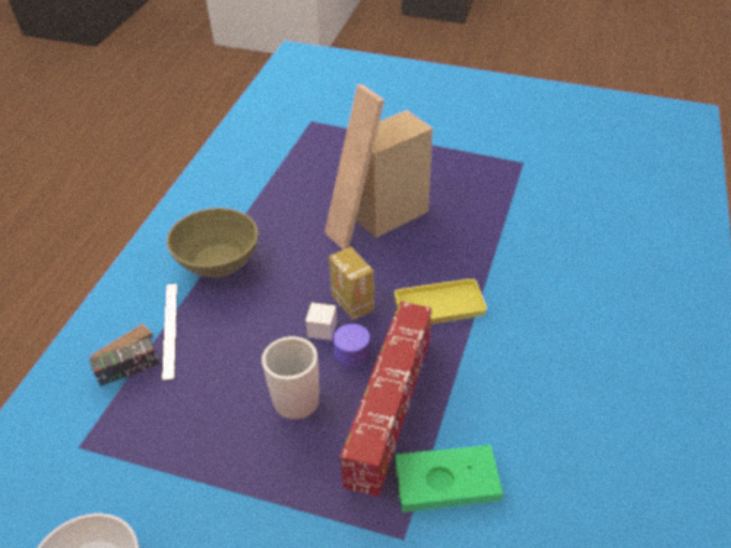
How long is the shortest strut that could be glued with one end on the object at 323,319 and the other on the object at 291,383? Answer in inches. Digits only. 2.4
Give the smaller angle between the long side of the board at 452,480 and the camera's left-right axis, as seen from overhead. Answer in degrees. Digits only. 5
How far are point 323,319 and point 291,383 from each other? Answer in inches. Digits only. 4.8
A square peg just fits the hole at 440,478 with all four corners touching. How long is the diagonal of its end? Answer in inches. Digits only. 1.1
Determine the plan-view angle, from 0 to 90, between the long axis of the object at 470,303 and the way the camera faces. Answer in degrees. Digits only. 81
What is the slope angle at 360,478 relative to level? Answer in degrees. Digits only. 90
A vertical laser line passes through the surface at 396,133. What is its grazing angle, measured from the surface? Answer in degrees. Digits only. 89
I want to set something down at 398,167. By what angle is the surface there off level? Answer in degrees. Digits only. 90
